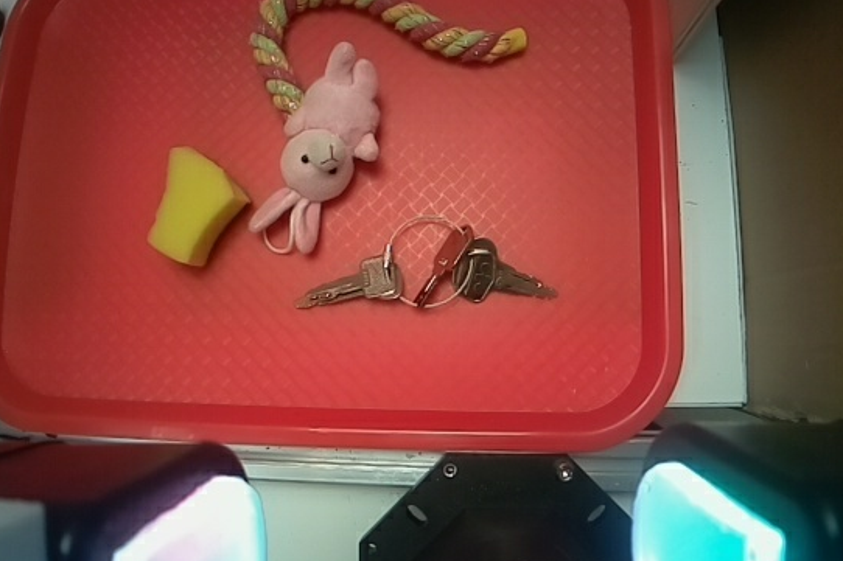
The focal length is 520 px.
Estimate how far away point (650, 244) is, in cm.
31.6
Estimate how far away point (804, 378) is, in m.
0.282
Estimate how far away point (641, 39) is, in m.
0.323
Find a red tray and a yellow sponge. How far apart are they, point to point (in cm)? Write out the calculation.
Red tray: pixel (580, 361), depth ~ 32.0 cm
Yellow sponge: pixel (196, 204), depth ~ 31.2 cm
Gap in the image plane ~ 25.7 cm
Depth gap = 32.0 - 31.2 = 0.8 cm
Total distance = sqrt(gap in the image plane**2 + depth gap**2) = sqrt(25.7**2 + 0.8**2) = 25.7 cm
